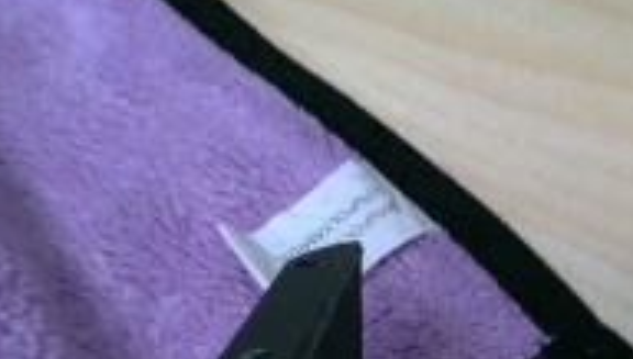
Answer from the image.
Question: How far does the camera sit from the surface at (156, 80) (cm)? Digits only.
Answer: 15.8

Question: depth from camera for the surface at (374, 357)
[cm] Digits only.
Answer: 10.0

Question: Which is closer: the surface at (361, 113), the surface at (176, 327)?
Answer: surface at (176, 327)

Question: What's the camera depth reading for the surface at (57, 357) (cm)? Digits only.
Answer: 11.0

Question: From this vantage point, how far off is the surface at (130, 242) (cm)? Digits only.
Answer: 12.9

Question: how far between the surface at (130, 242) and the surface at (361, 113)
[cm] Digits only.
Answer: 4.6

